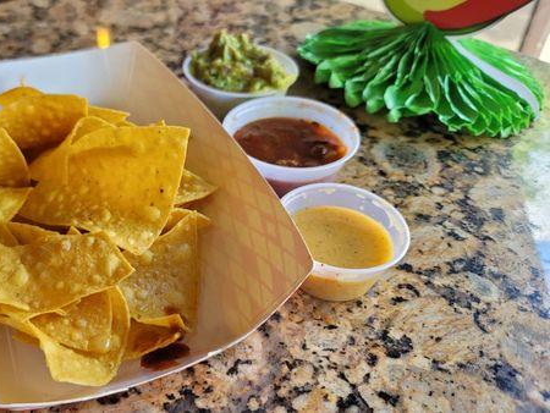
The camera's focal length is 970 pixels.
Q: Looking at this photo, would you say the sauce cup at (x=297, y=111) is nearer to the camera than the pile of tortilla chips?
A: No.
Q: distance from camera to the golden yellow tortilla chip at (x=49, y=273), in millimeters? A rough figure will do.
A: Estimated at 424 millimetres.
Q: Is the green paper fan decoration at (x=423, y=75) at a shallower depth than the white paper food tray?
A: No.
